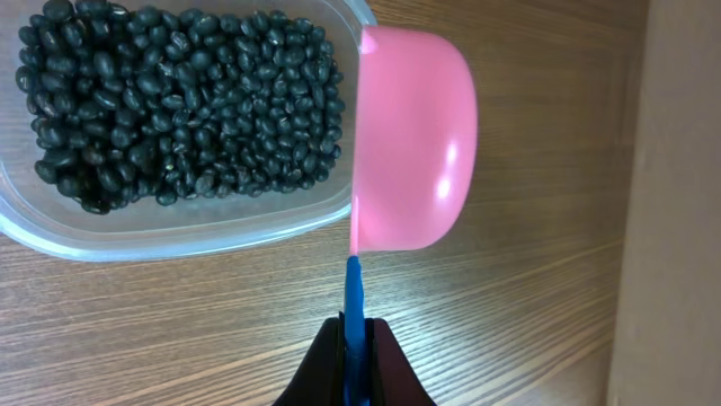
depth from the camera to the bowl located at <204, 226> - 6 in
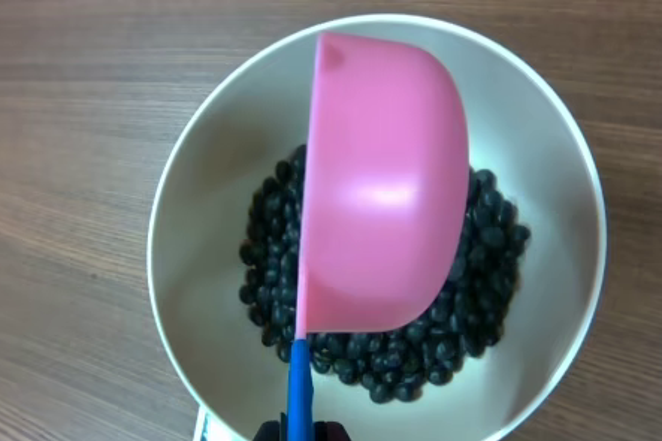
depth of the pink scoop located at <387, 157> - 4 in
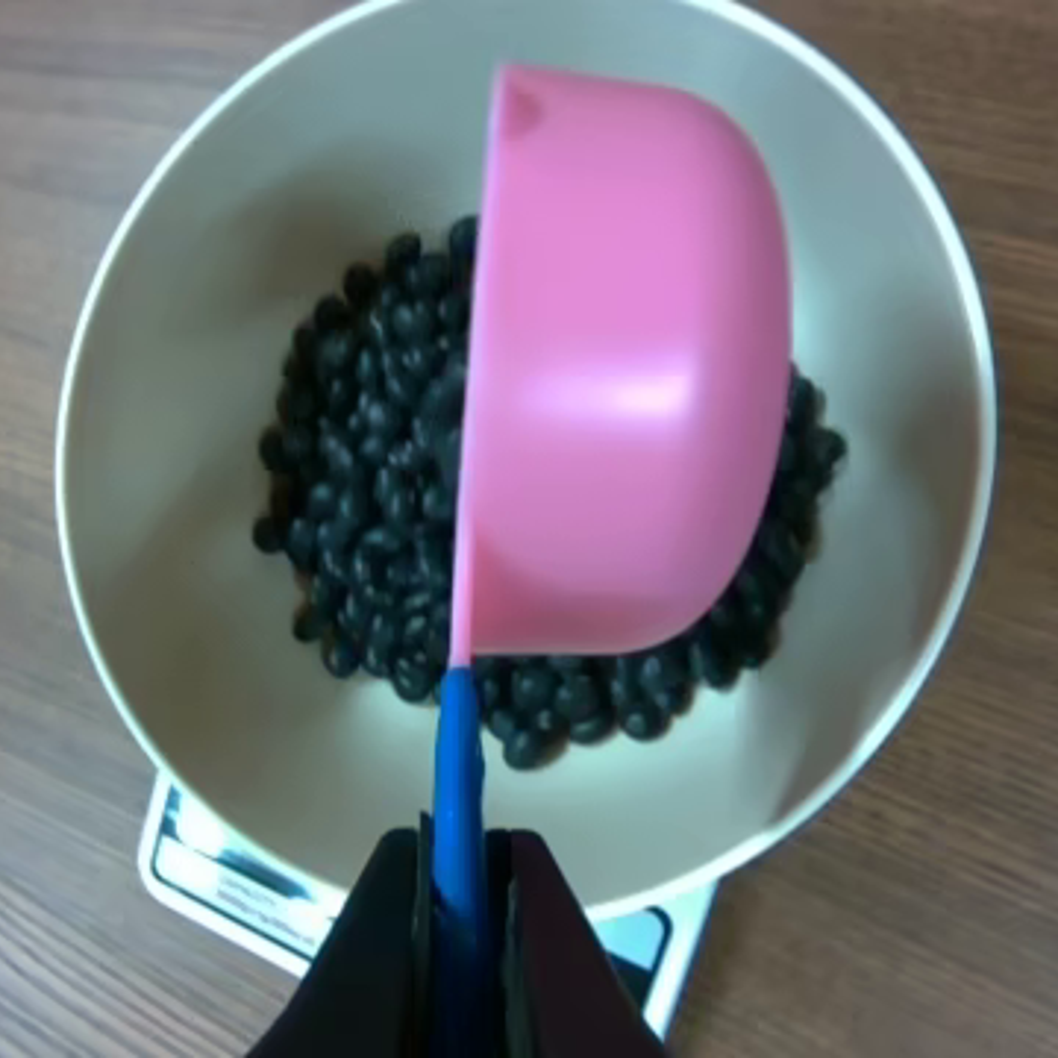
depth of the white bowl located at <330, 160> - 8 in
